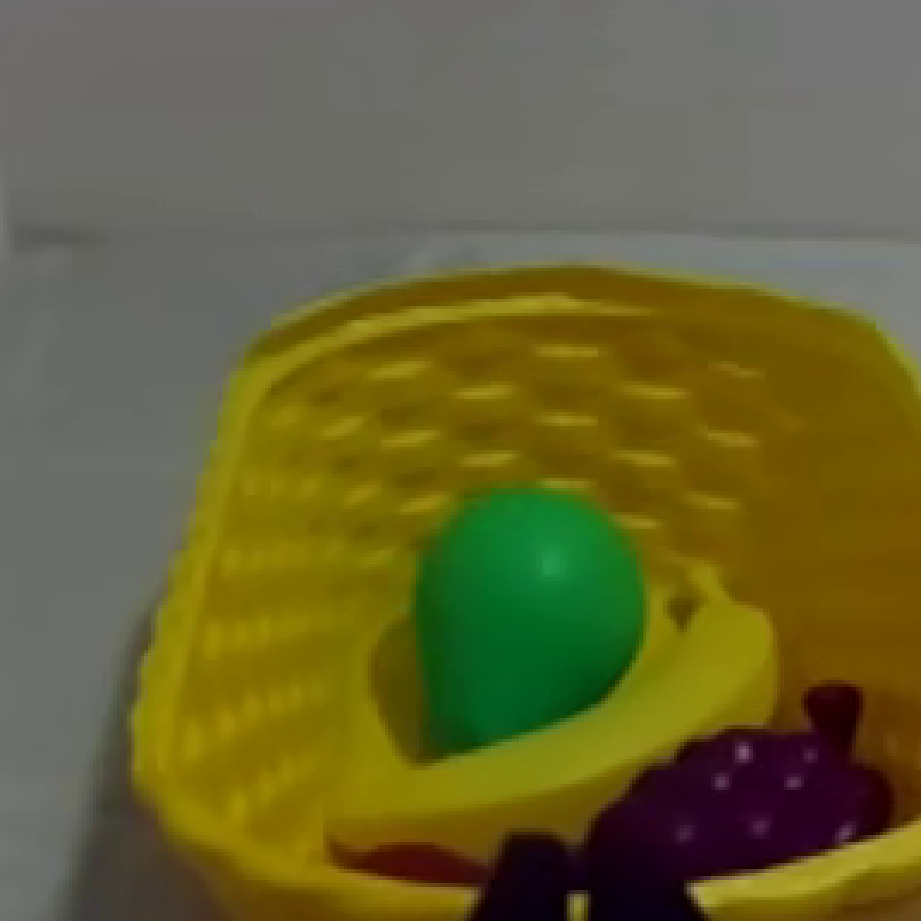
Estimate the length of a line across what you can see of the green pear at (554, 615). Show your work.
Physical size ≈ 6.2 cm
Edge pixels: (413, 625), (643, 610)
Size in the image = √((643 − 413)² + (625 − 610)²) = 230 px
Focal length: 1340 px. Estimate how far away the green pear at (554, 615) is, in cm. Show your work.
Depth = focal length × physical size ÷ size in the image = 1340 × 6.2 ÷ 230 = 36.1 cm
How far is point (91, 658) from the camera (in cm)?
43.3
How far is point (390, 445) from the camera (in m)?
0.392
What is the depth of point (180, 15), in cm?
63.6
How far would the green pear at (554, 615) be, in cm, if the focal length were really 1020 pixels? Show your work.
Depth = focal length × physical size ÷ size in the image = 1020 × 6.2 ÷ 230 = 27.5 cm
